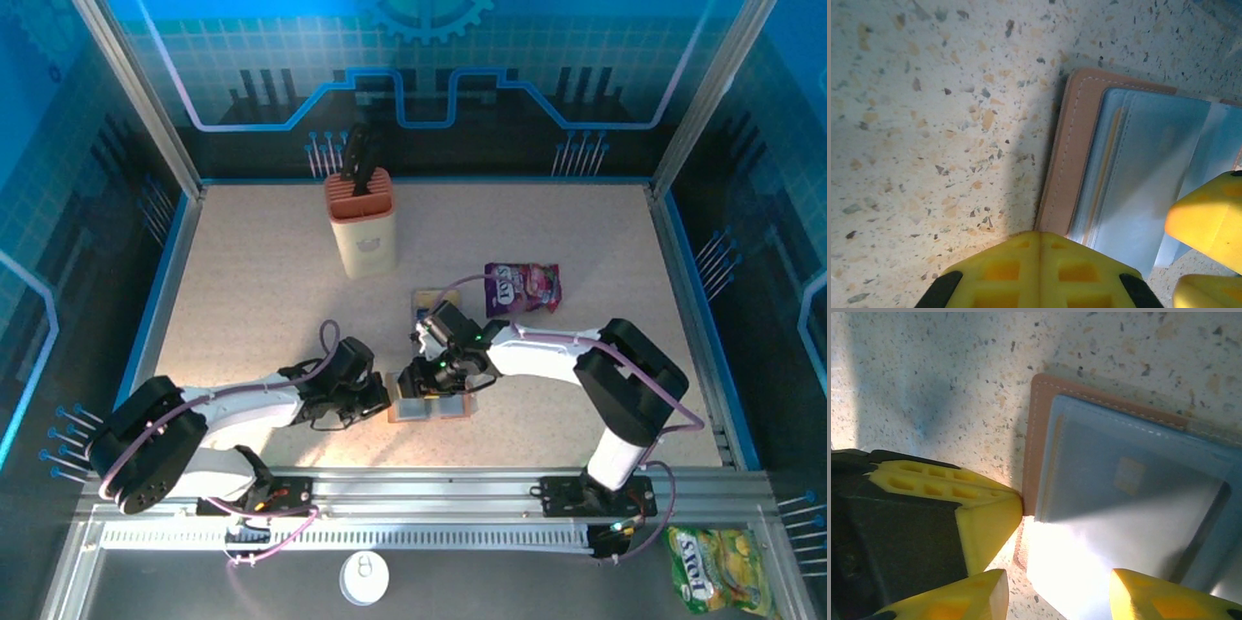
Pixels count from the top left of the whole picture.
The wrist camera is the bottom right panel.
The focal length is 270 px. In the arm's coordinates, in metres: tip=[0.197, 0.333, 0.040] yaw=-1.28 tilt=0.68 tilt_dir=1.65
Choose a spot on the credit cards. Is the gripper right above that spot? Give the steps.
Credit cards: at (1130, 479)
Spot straight below the gripper: (1090, 555)
Error right in the picture ≈ 0.013 m
Error up in the picture ≈ 0.035 m
Picture right, in the arm's axes = (cos(yaw), sin(yaw)) = (cos(-1.28), sin(-1.28)) = (0.287, -0.958)
Picture up, in the arm's axes = (-sin(yaw), cos(yaw)) = (0.958, 0.287)
Move = error right × picture right + error up × picture up = 0.013 × (0.287, -0.958) + 0.035 × (0.958, 0.287) = (0.037, -0.002) m
Goal = tip + move = (0.197, 0.333) + (0.037, -0.002) = (0.234, 0.331) m
Length of the move = √(0.037² + (-0.002)²) = 0.037 m
Lined up (within 0.02 m)? 0.037 ≥ 0.02, so no
